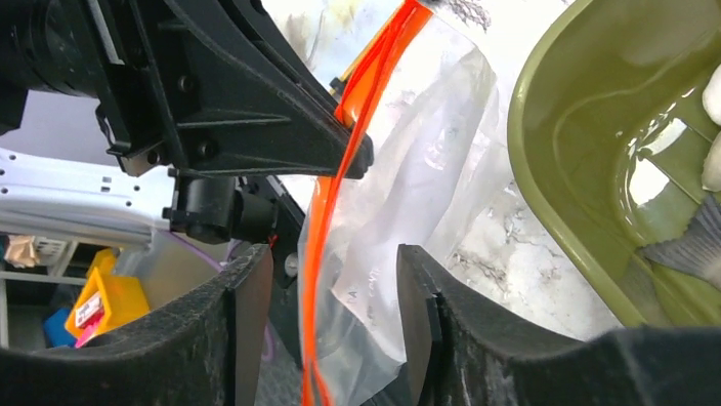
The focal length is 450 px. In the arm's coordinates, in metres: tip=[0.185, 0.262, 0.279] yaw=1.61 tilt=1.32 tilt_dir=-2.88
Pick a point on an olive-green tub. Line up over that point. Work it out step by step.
Olive-green tub: pixel (612, 130)
Where the gripper would land: (570, 311)
Offset right in the image ~ 0.064 m
Offset up in the image ~ 0.109 m
Image right, in the arm's axes = (cos(yaw), sin(yaw)) = (cos(1.61), sin(1.61)) = (-0.039, 0.999)
Image up, in the arm's axes = (-sin(yaw), cos(yaw)) = (-0.999, -0.039)
Move = offset right * image right + offset up * image up = 0.064 * (-0.039, 0.999) + 0.109 * (-0.999, -0.039) = (-0.111, 0.060) m
Target = tip + move = (0.185, 0.262) + (-0.111, 0.060) = (0.074, 0.322) m
Length of the move = sqrt((-0.111)**2 + 0.060**2) = 0.126 m
Lined up already (within 0.02 m)? 0.126 >= 0.02, so no
